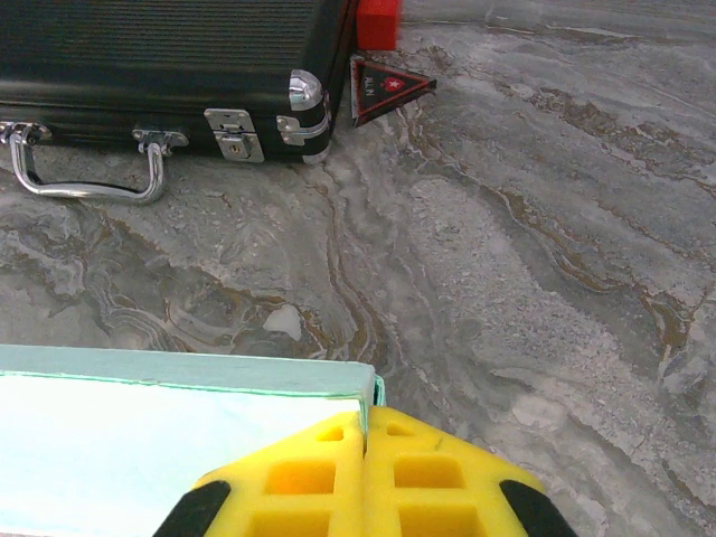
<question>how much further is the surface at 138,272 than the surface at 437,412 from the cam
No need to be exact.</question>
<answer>5 cm.</answer>
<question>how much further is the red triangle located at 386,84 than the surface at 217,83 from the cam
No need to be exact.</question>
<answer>7 cm.</answer>
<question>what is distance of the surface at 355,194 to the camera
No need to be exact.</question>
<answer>27 cm.</answer>
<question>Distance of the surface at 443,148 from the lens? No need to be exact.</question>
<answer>29 cm.</answer>
